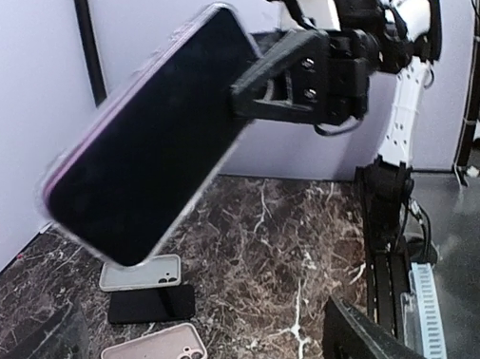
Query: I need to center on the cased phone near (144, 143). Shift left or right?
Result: left
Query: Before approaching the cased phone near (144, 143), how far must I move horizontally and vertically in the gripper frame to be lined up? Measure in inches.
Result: left by 1.1, up by 1.0
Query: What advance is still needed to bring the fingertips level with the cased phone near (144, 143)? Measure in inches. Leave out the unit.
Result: 3.2
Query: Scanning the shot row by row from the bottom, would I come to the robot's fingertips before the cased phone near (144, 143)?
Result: yes
